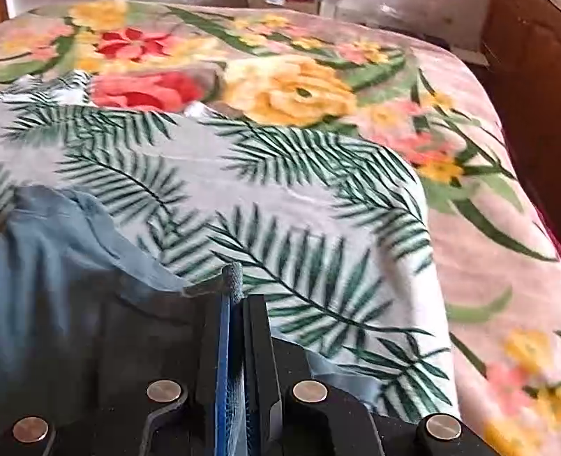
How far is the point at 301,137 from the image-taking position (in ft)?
1.022

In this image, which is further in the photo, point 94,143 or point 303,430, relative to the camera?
point 94,143

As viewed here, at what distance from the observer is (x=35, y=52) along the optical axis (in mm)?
918

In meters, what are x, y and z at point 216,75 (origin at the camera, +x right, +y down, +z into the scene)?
(-0.137, -0.337, 0.909)

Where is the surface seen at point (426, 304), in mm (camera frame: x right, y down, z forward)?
(77, 41, 217)

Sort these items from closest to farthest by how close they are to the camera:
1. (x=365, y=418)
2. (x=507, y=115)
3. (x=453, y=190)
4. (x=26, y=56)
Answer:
(x=365, y=418)
(x=453, y=190)
(x=26, y=56)
(x=507, y=115)

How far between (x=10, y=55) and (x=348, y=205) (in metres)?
1.060

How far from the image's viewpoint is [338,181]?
0.926 feet

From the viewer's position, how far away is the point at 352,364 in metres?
0.191

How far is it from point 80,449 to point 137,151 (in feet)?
0.808

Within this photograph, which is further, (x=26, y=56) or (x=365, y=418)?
(x=26, y=56)

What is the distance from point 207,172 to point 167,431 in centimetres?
21.8

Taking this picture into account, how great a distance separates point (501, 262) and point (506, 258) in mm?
18

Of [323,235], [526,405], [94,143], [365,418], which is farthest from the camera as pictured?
[526,405]

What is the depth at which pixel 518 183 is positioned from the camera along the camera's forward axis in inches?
29.06

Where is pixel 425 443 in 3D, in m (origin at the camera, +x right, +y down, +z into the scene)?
(0.026, 0.037, 0.065)

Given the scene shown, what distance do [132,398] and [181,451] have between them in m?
0.015

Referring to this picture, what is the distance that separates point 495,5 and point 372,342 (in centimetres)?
198.4

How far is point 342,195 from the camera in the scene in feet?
0.894

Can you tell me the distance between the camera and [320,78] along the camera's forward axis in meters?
0.936

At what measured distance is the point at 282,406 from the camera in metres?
0.076

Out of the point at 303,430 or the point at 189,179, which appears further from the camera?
the point at 189,179

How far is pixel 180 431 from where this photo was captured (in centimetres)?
7.1
